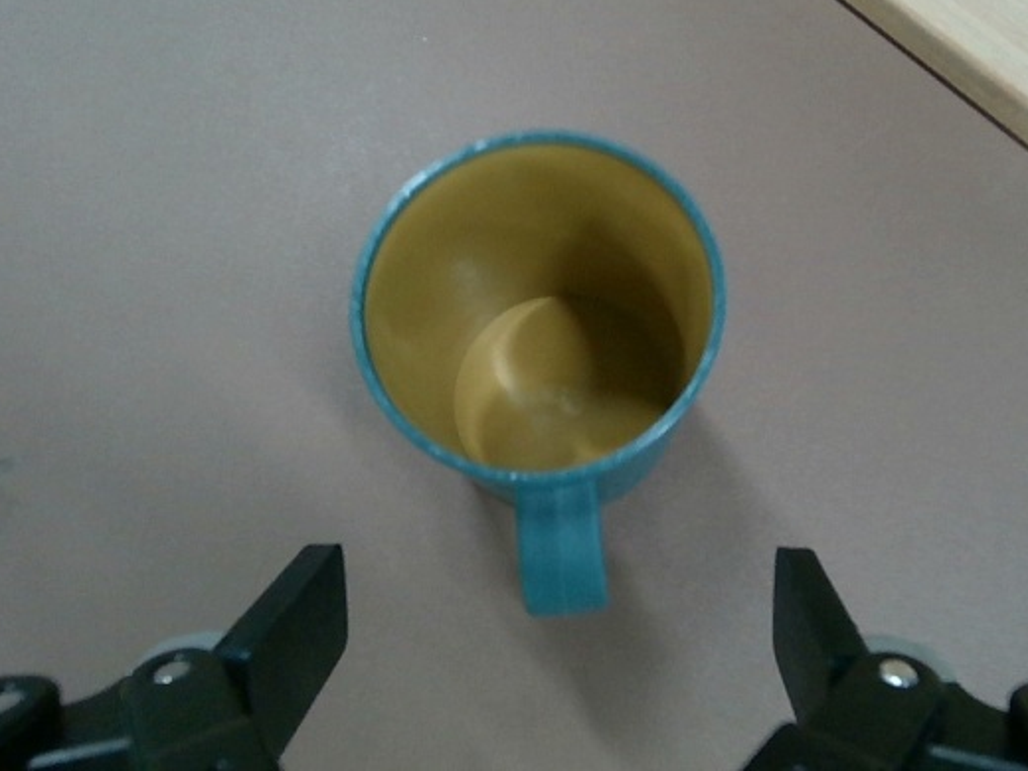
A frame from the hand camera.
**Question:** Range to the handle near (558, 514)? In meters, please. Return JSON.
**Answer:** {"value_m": 0.160}

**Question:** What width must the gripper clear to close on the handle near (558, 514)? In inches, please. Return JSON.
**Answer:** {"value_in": 0.7}

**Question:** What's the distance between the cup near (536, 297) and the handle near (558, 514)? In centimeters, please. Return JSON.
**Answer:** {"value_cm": 11.6}

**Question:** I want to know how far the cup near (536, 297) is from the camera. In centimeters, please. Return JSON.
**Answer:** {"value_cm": 26.5}

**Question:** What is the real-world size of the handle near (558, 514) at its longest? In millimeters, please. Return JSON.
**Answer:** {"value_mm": 27}

